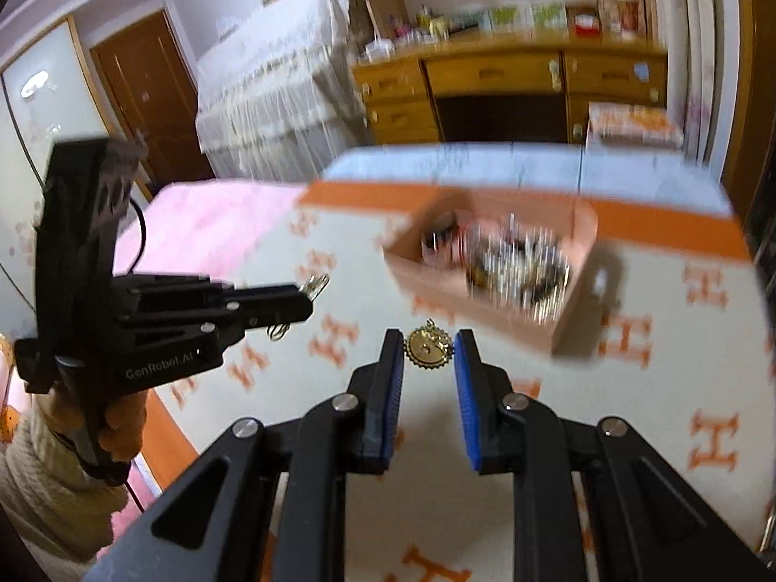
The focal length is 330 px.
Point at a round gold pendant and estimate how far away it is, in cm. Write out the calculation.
Pixel: (428, 347)
Edges: (413, 330), (446, 363)
Size in pixels = √((446 − 413)² + (363 − 330)²) = 47 px
Physical size ≈ 1.8 cm
Distance from the camera = focal length × physical size / size in pixels = 330 × 1.8 / 47 = 12.6 cm
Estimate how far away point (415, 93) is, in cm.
116.6
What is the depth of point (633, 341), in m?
0.23
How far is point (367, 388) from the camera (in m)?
0.09
